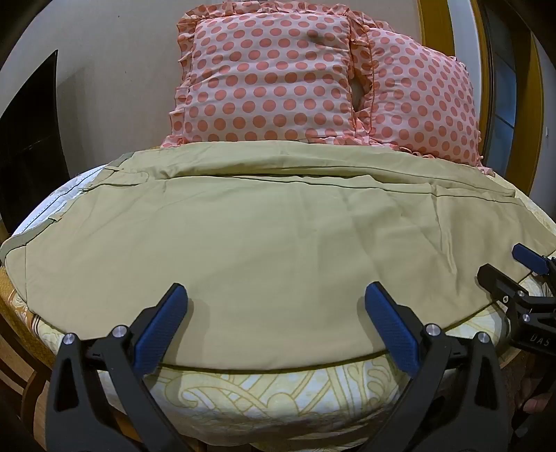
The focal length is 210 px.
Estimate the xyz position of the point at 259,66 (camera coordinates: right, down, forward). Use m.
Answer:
(-0.043, -0.371, 0.387)

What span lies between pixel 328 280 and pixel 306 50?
1.725 ft

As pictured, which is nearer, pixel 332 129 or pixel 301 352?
pixel 301 352

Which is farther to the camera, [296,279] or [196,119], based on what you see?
[196,119]

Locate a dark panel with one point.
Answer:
(31,146)

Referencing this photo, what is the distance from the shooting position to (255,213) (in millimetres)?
192

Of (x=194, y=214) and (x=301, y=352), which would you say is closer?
(x=301, y=352)

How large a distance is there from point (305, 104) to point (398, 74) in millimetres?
276

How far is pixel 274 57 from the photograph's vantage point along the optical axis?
38.2cm

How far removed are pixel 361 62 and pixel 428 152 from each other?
0.312 metres

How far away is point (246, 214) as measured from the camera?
19.1 centimetres

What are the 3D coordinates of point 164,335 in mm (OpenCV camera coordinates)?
(-51, 48, 77)

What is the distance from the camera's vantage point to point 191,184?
0.238 meters

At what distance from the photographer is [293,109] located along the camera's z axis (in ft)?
1.371

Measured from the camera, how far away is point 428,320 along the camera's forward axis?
0.092 metres

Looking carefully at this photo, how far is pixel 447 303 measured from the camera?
0.326 ft

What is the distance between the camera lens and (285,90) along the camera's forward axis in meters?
0.407

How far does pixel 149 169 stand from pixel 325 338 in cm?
32.8
